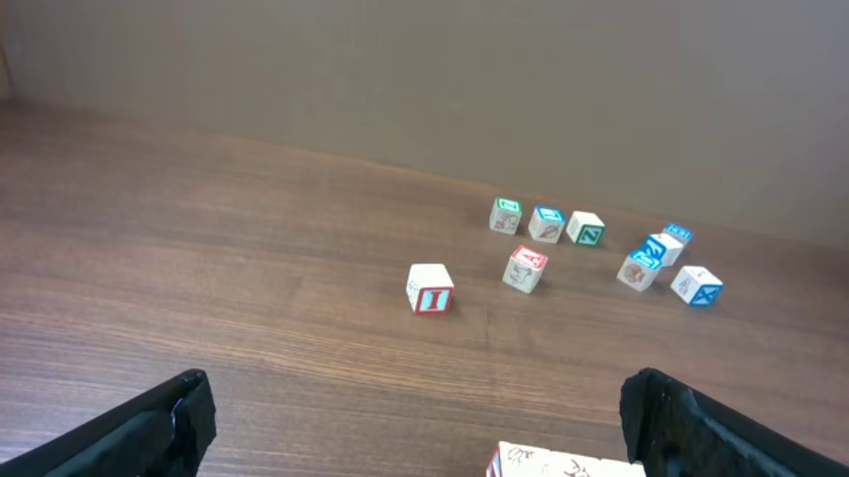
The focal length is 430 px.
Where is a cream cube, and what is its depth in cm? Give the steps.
Position in the image: (525, 265)
Edges: (516, 286), (533, 252)
Span in pixels = sqrt((533 - 516)^2 + (286 - 252)^2) = 38 px
Physical span ≈ 3.7 cm
Distance from the camera = focal length * physical span / span in pixels = 430 * 3.7 / 38 = 41.9 cm
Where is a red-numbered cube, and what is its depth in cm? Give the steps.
Position in the image: (429, 282)
Edges: (429, 264), (429, 313)
Span in pixels = 313 - 264 = 49 px
Physical span ≈ 4.1 cm
Distance from the camera = focal length * physical span / span in pixels = 430 * 4.1 / 49 = 36.0 cm
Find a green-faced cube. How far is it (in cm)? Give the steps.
Position in the image: (585, 229)
Edges: (568, 226), (604, 231)
Span in pixels = sqrt((604 - 568)^2 + (231 - 226)^2) = 36 px
Physical span ≈ 4.1 cm
Distance from the camera = focal length * physical span / span in pixels = 430 * 4.1 / 36 = 49.0 cm
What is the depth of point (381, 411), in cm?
27.5
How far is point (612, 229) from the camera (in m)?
0.576
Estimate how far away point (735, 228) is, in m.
0.658
